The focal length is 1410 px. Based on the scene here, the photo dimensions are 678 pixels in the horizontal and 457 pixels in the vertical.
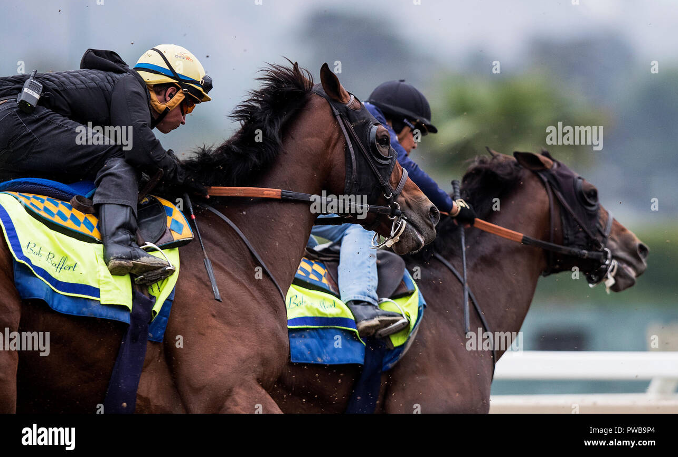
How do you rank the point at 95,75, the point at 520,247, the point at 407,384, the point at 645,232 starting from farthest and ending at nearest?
the point at 645,232 → the point at 520,247 → the point at 407,384 → the point at 95,75

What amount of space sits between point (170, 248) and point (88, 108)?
847mm

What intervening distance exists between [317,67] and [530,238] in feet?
117

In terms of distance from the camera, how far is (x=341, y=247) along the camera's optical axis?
30.3ft

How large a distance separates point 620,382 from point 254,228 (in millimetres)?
13968

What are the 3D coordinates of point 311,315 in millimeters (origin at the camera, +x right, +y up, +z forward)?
(-158, -496, 8054)

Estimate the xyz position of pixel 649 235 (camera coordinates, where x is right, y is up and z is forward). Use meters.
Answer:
(10.39, -0.24, 47.16)

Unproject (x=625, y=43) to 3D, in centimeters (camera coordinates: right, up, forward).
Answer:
(1458, 945, 7182)

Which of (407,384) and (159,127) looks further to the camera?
(407,384)

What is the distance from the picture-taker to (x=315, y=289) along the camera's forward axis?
8351mm

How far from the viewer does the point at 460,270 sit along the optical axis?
10.0 metres

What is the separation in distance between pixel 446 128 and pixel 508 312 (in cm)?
2510

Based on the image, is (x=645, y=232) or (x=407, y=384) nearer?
(x=407, y=384)

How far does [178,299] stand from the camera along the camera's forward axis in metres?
6.21

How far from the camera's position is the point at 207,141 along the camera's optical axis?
38.0 m

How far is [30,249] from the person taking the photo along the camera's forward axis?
18.0 ft

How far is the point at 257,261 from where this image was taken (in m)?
7.00

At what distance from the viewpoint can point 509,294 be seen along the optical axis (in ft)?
33.5

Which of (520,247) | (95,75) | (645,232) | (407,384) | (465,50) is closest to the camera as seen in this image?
(95,75)

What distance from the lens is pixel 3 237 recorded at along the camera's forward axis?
5.47 metres

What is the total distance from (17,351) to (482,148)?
95.2 ft

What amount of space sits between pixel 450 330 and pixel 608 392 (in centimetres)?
1108

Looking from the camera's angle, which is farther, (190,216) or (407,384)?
(407,384)
